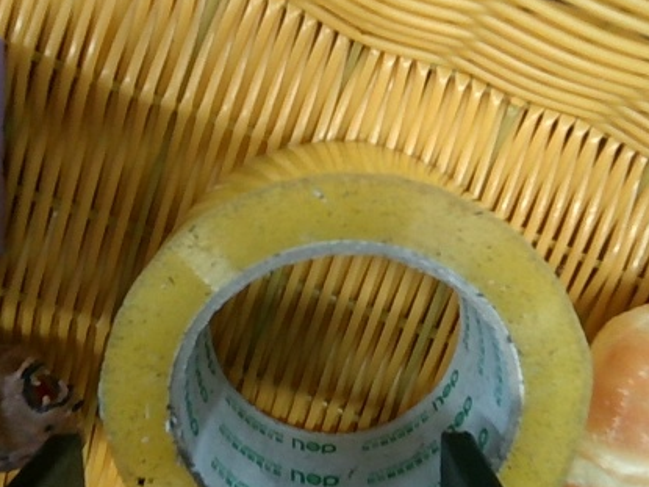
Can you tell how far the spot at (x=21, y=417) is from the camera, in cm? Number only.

16.1

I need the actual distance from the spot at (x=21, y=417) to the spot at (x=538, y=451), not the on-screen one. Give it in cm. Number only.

13.4

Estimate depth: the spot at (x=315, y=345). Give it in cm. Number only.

18.7

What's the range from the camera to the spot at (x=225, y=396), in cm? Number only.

18.2

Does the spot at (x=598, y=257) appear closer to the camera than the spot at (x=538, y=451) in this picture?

Nope

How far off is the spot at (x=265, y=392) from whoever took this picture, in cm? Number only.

19.0

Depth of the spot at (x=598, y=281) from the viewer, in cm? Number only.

18.3

